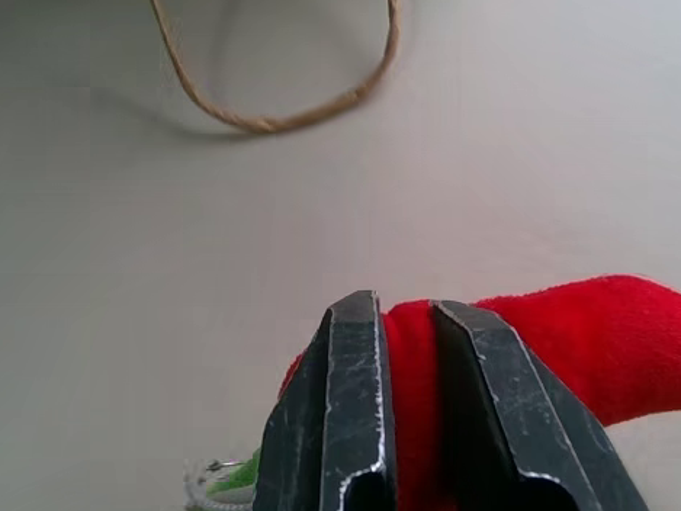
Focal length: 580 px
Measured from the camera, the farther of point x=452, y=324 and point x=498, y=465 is point x=452, y=324.
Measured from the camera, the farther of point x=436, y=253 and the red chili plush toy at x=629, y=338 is point x=436, y=253.
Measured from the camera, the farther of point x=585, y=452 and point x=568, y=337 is point x=568, y=337.
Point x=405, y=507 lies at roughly 0.08 m from the camera.
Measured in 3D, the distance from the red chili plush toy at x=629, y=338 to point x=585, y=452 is 0.03 m.
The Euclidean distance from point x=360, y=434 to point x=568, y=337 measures 0.04 m.
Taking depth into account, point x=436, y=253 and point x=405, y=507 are 0.07 m apart.
